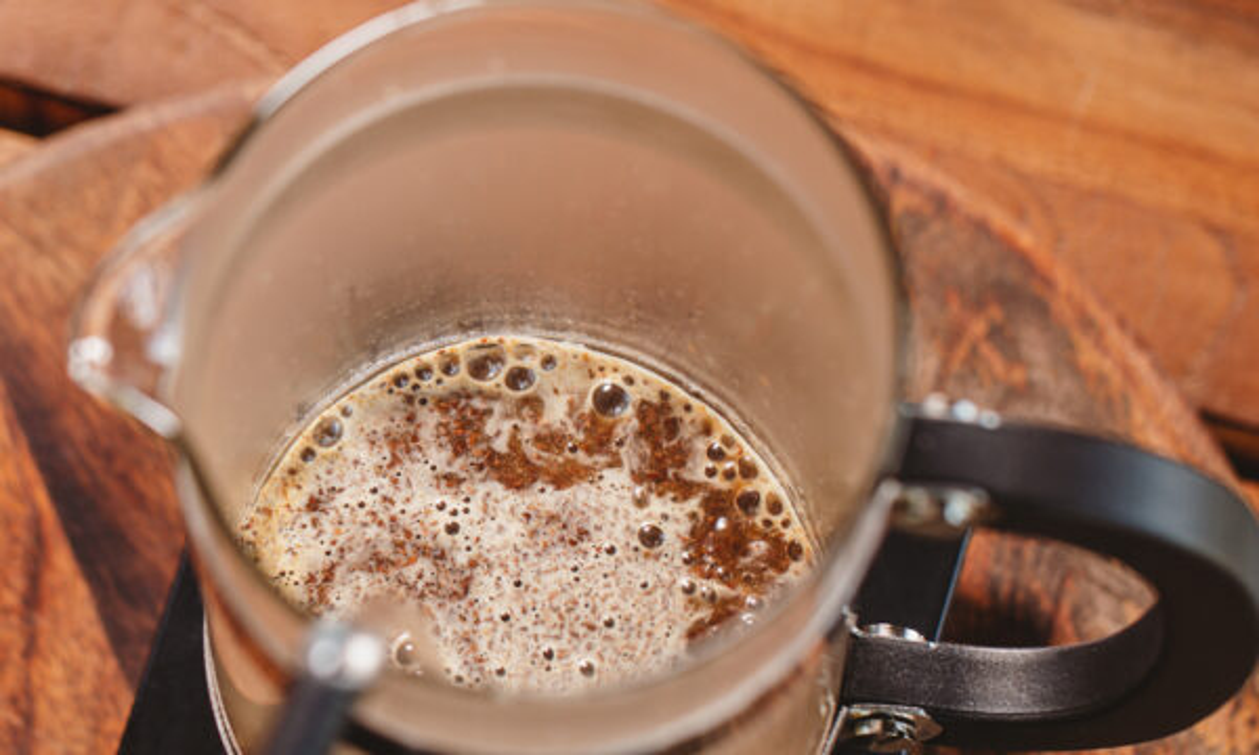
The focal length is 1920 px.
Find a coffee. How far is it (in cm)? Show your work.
Position in the image: (529, 512)
Endpoints: (261, 491), (806, 537)
Apparent size = √((806 − 261)² + (537 − 491)²) = 547 px
Real size ≈ 9.8 cm
Distance = focal length × real size ÷ apparent size = 1920 × 9.8 ÷ 547 = 34.4 cm
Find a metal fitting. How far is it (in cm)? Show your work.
Position in the image: (941, 508)
Endpoints: (892, 510), (995, 508)
Apparent size = √((995 − 892)² + (510 − 508)²) = 103 px
Real size ≈ 1.4 cm
Distance = focal length × real size ÷ apparent size = 1920 × 1.4 ÷ 103 = 26.1 cm
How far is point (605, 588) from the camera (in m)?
0.335
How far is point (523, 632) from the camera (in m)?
0.328
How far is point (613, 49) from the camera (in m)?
0.314
